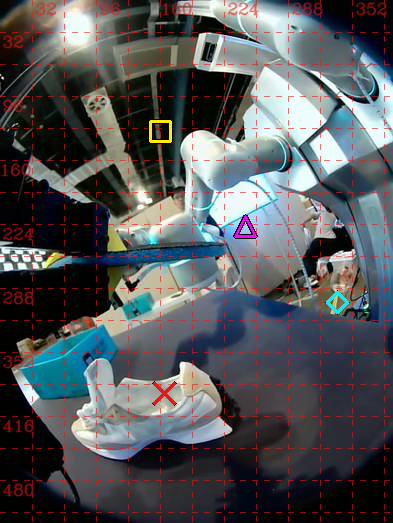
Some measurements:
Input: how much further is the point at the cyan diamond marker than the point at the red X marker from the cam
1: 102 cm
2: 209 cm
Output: 1
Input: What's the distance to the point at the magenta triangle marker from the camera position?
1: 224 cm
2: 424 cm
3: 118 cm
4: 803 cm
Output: 1
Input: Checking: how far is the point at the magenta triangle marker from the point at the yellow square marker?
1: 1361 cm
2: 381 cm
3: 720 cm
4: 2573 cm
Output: 2
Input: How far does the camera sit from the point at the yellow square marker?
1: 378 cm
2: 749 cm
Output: 1
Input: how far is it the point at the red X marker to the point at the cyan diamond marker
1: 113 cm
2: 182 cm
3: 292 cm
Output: 2
